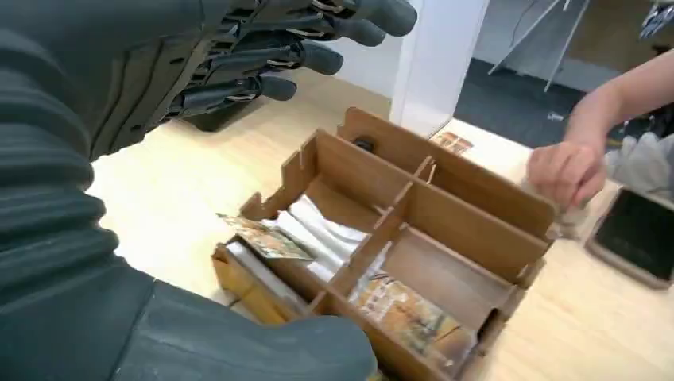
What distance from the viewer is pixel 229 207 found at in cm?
39.0

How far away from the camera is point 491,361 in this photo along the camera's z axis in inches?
11.24

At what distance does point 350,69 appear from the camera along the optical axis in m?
0.685
